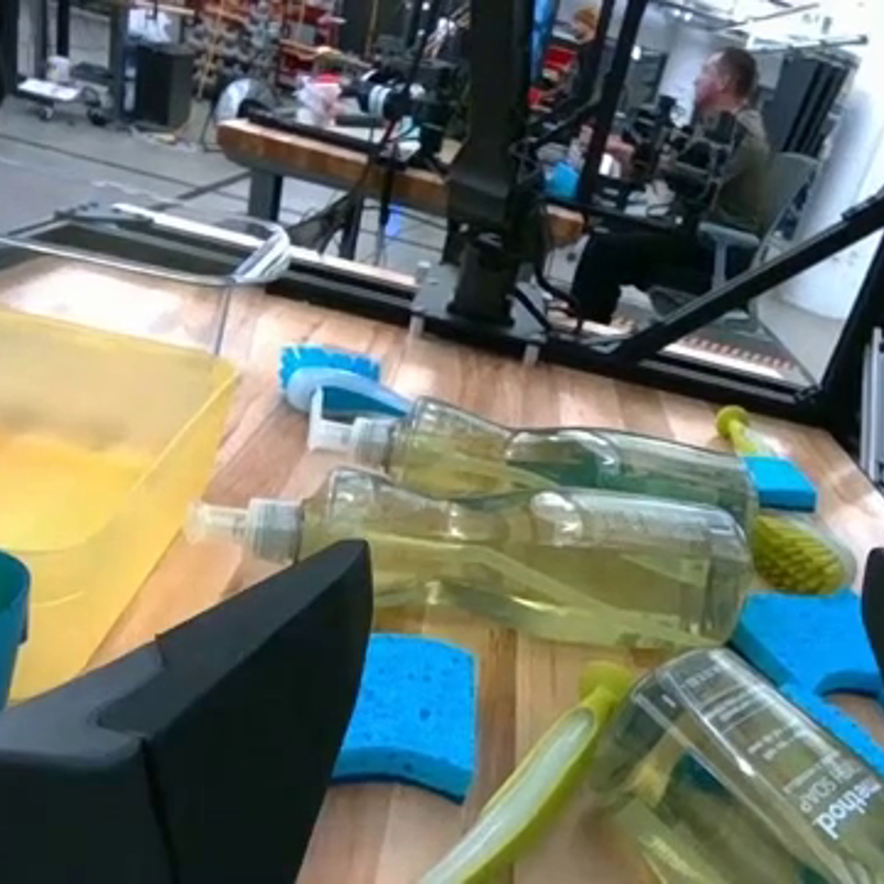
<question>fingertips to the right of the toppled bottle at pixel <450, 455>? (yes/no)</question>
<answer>yes</answer>
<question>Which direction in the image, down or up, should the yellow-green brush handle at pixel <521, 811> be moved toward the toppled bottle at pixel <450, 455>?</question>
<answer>up</answer>
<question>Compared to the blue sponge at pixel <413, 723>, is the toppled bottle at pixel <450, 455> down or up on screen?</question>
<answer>up</answer>
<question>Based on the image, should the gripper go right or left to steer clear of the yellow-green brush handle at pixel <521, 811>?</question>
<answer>right</answer>
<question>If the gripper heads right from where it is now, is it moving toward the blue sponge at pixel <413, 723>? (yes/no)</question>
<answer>no</answer>
